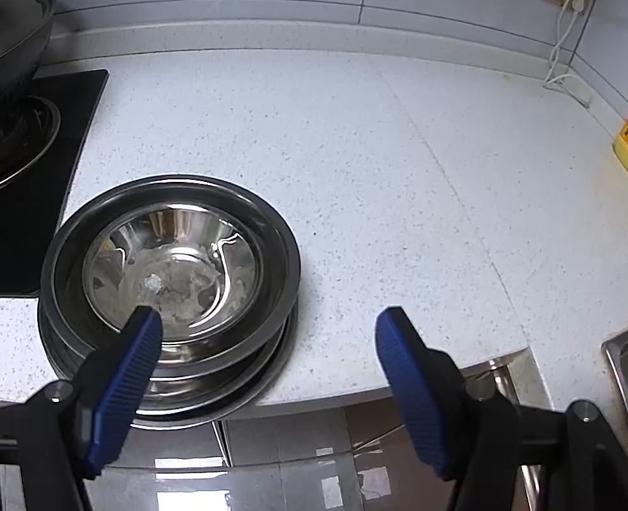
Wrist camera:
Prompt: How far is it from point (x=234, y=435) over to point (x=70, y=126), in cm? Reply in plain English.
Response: The real-world distance between point (x=234, y=435) and point (x=70, y=126) is approximately 84.0 centimetres.

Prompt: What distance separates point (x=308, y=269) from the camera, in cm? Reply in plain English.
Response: Point (x=308, y=269) appears at a camera distance of 34.8 centimetres.

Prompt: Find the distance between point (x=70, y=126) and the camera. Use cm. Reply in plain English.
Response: From where the picture was taken, point (x=70, y=126) is about 40.5 centimetres away.

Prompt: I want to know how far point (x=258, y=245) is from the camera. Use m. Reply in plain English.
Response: The camera sees point (x=258, y=245) at a depth of 0.283 metres.

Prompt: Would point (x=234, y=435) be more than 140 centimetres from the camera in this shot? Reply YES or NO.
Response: NO

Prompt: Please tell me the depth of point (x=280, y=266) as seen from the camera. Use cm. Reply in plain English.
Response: Relative to the camera, point (x=280, y=266) sits at a depth of 27.2 centimetres.

